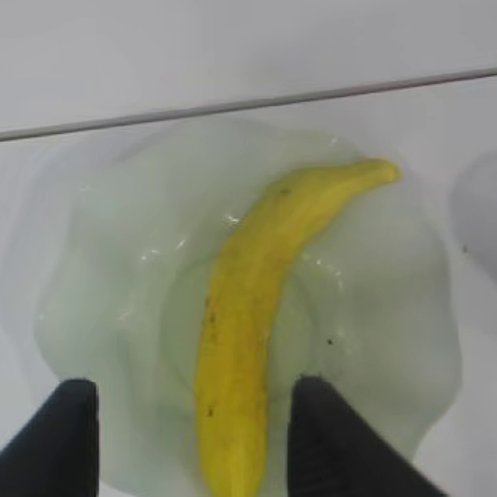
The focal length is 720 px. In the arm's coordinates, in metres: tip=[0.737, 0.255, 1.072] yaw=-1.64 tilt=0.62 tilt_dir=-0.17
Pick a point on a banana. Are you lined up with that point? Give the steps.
Banana: at (300, 204)
Where the gripper would land if lowered vertically: (148, 427)
Error right in the picture ≈ 0.079 m
Error up in the picture ≈ 0.118 m
Picture right, in the arm's axes = (cos(yaw), sin(yaw)) = (cos(-1.64), sin(-1.64)) = (-0.069, -0.998)
Picture up, in the arm's axes = (-sin(yaw), cos(yaw)) = (0.998, -0.069)
Move = error right × picture right + error up × picture up = 0.079 × (-0.069, -0.998) + 0.118 × (0.998, -0.069) = (0.112, -0.087) m
New position = tip + move = (0.737, 0.255) + (0.112, -0.087) = (0.849, 0.168) m
Length of the move = √(0.112² + (-0.087)²) = 0.142 m
Lined up (within 0.02 m)? 0.142 ≥ 0.02, so no
